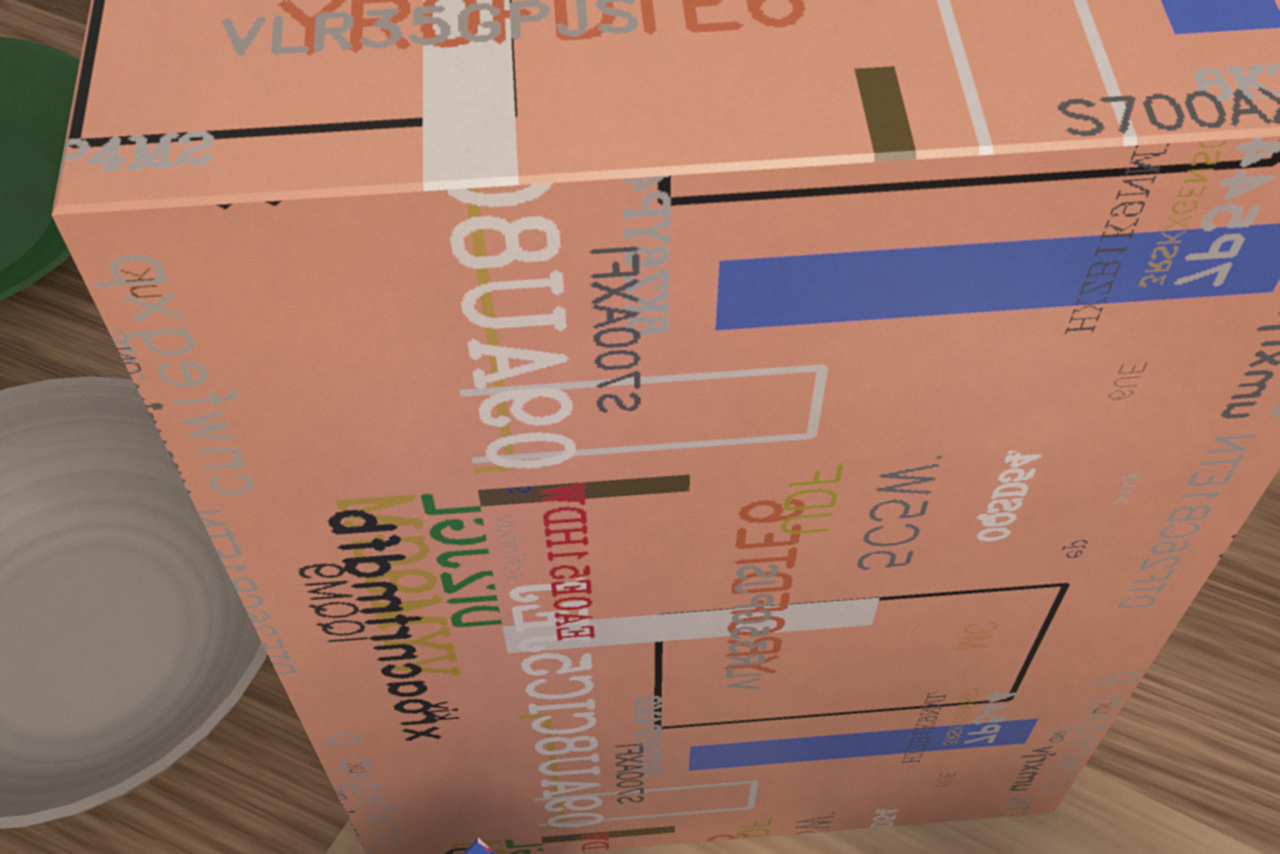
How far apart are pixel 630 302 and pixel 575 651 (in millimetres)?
114

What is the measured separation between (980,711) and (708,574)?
104 mm

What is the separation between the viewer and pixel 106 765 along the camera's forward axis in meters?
0.42

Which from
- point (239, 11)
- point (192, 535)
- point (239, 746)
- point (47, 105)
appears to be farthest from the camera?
point (47, 105)

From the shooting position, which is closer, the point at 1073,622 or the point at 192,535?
the point at 1073,622

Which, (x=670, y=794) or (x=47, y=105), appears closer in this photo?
(x=670, y=794)

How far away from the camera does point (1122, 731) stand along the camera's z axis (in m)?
0.43

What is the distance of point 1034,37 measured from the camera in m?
0.21

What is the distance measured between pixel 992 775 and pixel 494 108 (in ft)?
0.85

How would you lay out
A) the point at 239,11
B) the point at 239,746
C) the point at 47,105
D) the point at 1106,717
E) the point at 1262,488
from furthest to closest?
the point at 47,105 > the point at 239,746 > the point at 1106,717 > the point at 1262,488 > the point at 239,11

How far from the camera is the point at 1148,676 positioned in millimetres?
444

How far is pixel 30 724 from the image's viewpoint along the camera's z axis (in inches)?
17.07

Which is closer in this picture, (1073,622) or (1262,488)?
(1262,488)

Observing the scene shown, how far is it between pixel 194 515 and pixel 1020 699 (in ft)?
0.84

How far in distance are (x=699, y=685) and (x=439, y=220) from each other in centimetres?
16.0

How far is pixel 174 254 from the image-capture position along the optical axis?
0.647 ft

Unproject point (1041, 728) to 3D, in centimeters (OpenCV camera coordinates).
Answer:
(9.8, 7.4, 36.4)

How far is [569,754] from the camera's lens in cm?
35.3

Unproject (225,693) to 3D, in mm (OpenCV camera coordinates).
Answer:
(-116, 75, 418)

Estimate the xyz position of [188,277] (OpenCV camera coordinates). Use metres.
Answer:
(-0.061, -0.020, 0.201)

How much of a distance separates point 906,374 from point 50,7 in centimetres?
189.5

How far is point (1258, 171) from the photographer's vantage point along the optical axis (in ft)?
0.66

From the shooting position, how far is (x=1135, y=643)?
1.073 ft
